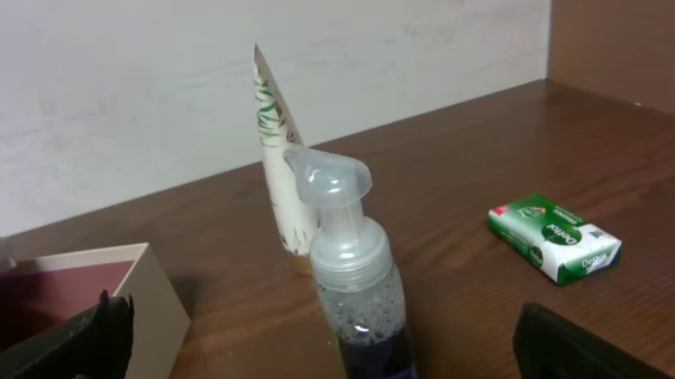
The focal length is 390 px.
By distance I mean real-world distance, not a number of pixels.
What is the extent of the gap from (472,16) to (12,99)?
673mm

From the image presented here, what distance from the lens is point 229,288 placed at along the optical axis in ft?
1.23

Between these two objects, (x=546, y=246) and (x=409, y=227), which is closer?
(x=546, y=246)

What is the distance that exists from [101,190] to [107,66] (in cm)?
18.8

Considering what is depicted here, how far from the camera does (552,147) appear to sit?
49.2cm

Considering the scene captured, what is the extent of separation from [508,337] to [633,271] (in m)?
0.12

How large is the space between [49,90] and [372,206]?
451 millimetres

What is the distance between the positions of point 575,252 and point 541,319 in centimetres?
25.1

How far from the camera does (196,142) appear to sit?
23.00 inches

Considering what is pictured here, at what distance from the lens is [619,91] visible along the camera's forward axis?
1.892ft

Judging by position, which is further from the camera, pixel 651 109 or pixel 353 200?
pixel 651 109

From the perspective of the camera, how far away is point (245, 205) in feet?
1.67

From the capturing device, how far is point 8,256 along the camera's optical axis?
28.4 cm

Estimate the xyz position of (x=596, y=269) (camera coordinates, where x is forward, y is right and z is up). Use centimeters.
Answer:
(30.4, 19.9, -6.2)

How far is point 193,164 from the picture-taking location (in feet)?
1.96

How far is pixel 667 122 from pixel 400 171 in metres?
0.33

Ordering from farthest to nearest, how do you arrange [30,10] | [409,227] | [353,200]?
[30,10]
[409,227]
[353,200]

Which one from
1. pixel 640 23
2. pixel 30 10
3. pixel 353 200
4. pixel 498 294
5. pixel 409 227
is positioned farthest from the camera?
pixel 640 23

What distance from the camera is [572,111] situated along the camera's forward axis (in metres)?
0.57

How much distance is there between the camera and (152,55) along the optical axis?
20.22 inches

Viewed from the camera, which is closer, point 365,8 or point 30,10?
point 30,10

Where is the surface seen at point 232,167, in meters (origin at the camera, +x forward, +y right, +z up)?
(0.619, -0.169, 0.035)

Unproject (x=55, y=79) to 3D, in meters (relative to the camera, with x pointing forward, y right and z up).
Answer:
(0.492, -0.371, 0.145)
